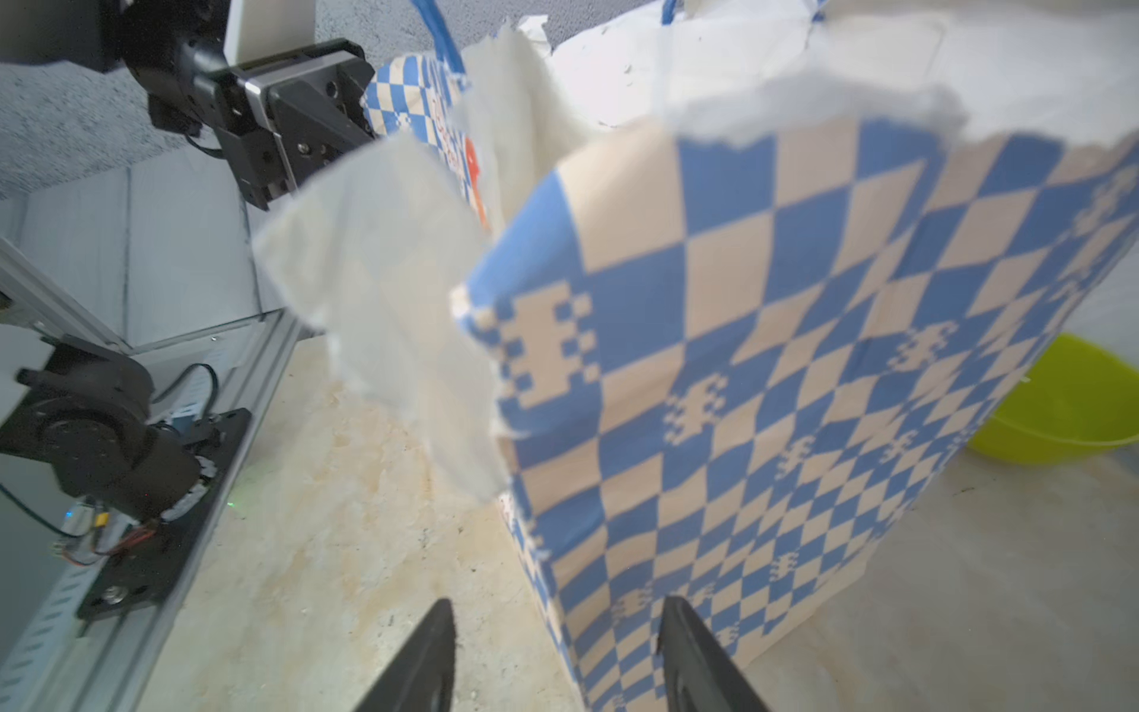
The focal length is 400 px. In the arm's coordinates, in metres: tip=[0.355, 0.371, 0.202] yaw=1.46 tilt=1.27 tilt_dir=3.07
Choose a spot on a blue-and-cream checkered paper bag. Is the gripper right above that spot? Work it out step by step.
Blue-and-cream checkered paper bag: at (770, 382)
Spot straight below the gripper: (565, 607)
Error right in the image ≈ 0.045 m
Error up in the image ≈ 0.021 m
Image right, in the arm's axes = (cos(yaw), sin(yaw)) = (cos(1.46), sin(1.46)) = (0.111, 0.994)
Image up, in the arm's axes = (-sin(yaw), cos(yaw)) = (-0.994, 0.111)
Move = error right · image right + error up · image up = 0.045 · (0.111, 0.994) + 0.021 · (-0.994, 0.111) = (-0.016, 0.047) m
Target = tip + move = (0.355, 0.371) + (-0.016, 0.047) = (0.339, 0.418) m
Length of the move = √((-0.016)² + 0.047²) = 0.050 m
Lined up (within 0.02 m)? 0.050 ≥ 0.02, so no
